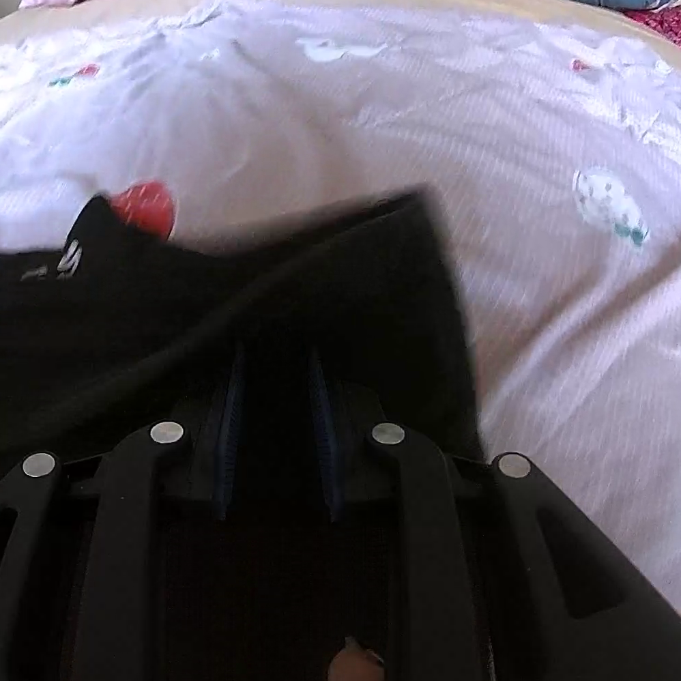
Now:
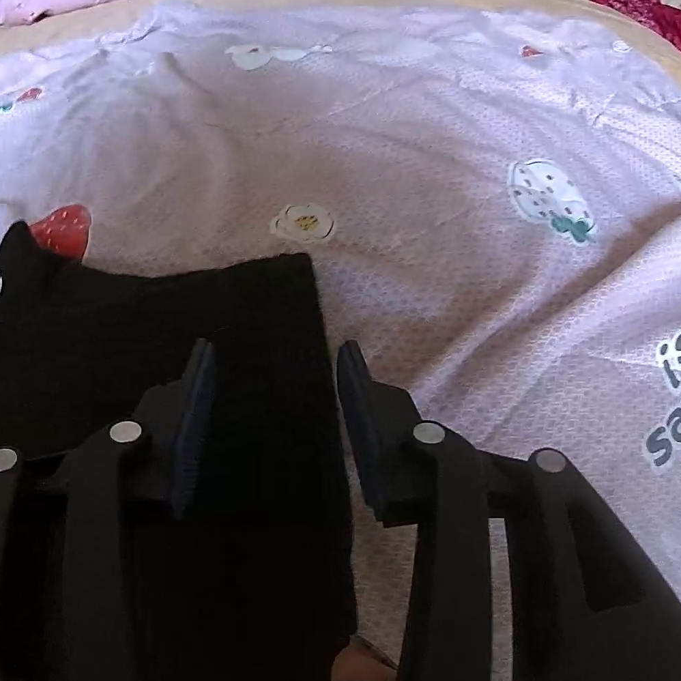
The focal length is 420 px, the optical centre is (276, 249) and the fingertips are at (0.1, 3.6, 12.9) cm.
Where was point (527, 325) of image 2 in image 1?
[600, 317]
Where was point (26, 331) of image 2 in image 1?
[101, 307]
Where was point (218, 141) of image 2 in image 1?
[300, 128]
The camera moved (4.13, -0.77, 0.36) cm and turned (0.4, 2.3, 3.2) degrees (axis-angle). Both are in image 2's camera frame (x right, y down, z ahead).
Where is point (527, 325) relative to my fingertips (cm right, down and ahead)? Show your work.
In image 1: (600, 317)
Lens distortion: too large to triangulate
Estimated depth ≈ 15.5 cm
Right of the camera ≈ 10.8 cm
Down from the camera ≈ 3.3 cm
From the fingertips = (right, down, depth) − fingertips = (10.8, 3.3, 15.5) − (0.1, 3.6, 12.9) = (10.7, -0.3, 2.6) cm
Between the fingers? no
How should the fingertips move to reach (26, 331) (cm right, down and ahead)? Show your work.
In image 1: (101, 307)
Lens distortion: too large to triangulate
Estimated depth ≈ 16.9 cm
Right of the camera ≈ -11.7 cm
Down from the camera ≈ 3.9 cm
From the fingertips = (right, down, depth) − fingertips = (-11.7, 3.9, 16.9) − (0.1, 3.6, 12.9) = (-11.8, 0.3, 4.0) cm
Between the fingers? no
